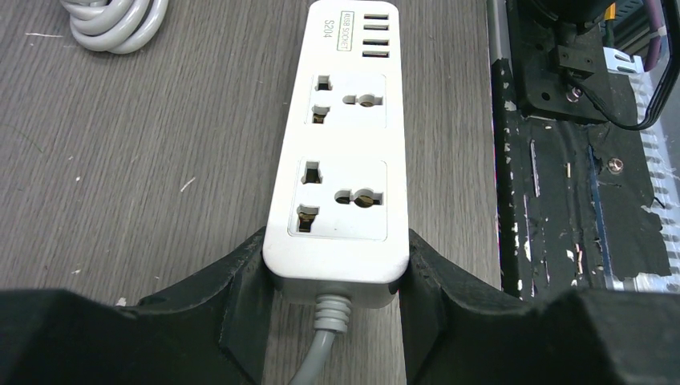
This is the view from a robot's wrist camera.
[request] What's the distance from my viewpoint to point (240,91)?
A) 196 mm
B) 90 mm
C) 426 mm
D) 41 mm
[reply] A
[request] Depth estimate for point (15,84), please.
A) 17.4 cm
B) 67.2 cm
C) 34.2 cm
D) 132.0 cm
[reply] A
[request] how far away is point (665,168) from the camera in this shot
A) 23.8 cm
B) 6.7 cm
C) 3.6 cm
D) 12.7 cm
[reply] A
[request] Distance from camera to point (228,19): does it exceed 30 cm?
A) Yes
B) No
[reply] B
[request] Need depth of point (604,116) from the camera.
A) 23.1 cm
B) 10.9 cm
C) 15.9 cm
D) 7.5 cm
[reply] A
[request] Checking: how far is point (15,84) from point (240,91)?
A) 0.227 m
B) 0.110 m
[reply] B
